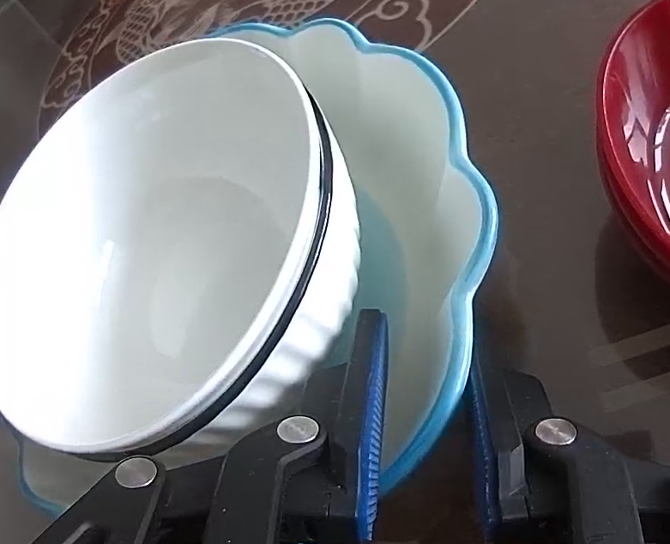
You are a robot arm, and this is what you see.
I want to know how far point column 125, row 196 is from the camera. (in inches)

That's 6.2 in.

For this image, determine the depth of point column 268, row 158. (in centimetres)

Close to 13.6 cm.

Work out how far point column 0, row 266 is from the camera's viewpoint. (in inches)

Looks like 5.4 in.

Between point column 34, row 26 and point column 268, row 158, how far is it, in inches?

Around 19.3 in, point to point.

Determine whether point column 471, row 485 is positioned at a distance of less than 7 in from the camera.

yes

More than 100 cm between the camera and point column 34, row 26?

no

